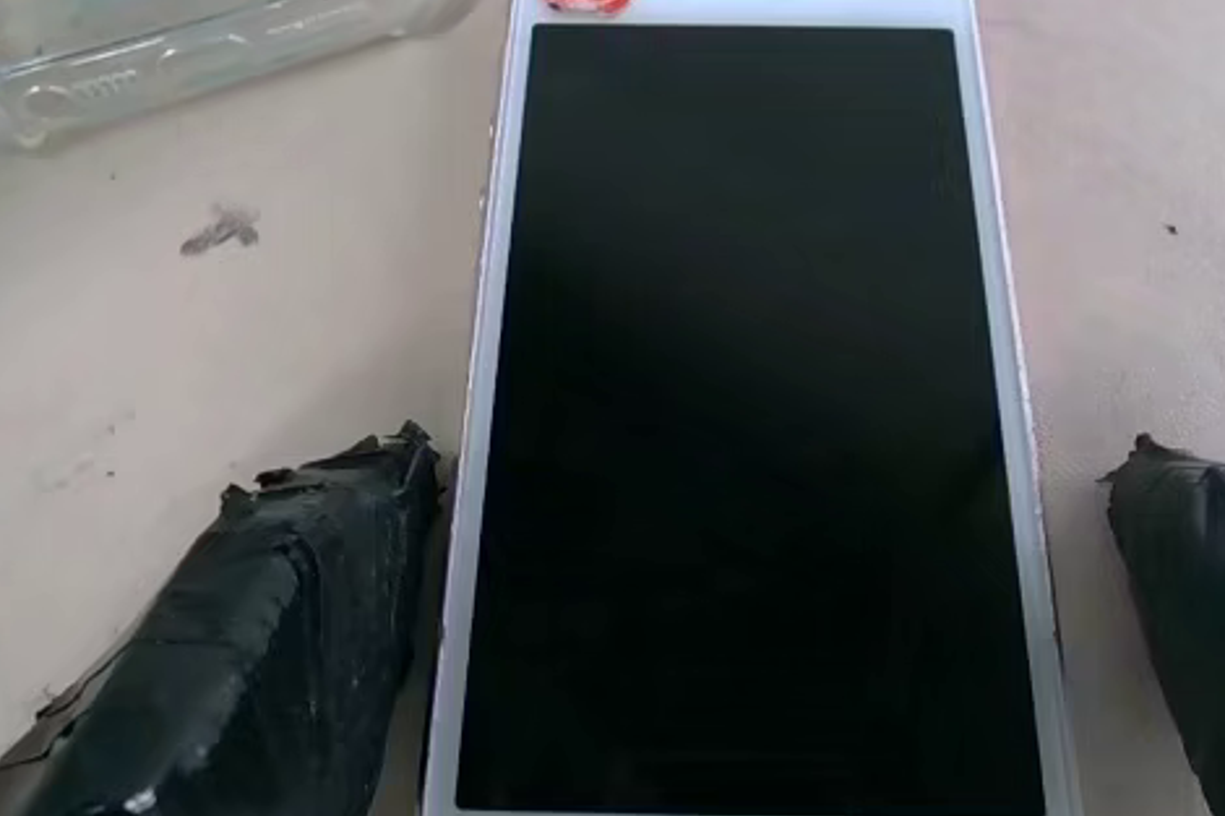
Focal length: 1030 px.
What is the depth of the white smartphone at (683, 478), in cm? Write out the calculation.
Physical span: about 5.1 cm
Endpoints: (460, 478), (1033, 478)
Span in pixels = 1033 - 460 = 573 px
Distance = focal length * physical span / span in pixels = 1030 * 5.1 / 573 = 9.2 cm
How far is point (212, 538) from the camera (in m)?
0.072
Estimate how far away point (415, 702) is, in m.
0.091
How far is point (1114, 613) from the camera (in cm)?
9.5
